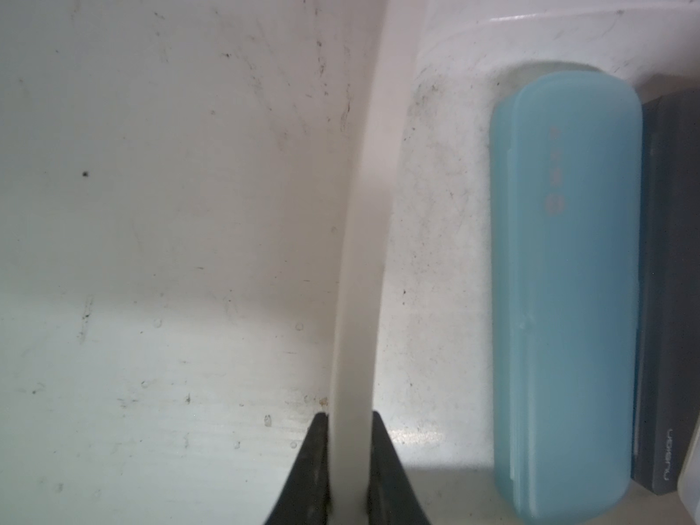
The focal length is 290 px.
Question: Roughly how far is the surface at [137, 458] from the surface at [563, 40] in the actual scene?
Answer: From the surface at [137, 458] to the surface at [563, 40] it is 26.9 centimeters.

Question: Which of the surface at [58, 436] and the surface at [603, 474] is at the greater distance from the camera?
Answer: Given the surface at [58, 436] and the surface at [603, 474], the farther one from the lens is the surface at [603, 474].

Question: Depth reading at the surface at [563, 40]?
Answer: The surface at [563, 40] lies at roughly 14.1 centimeters from the camera.

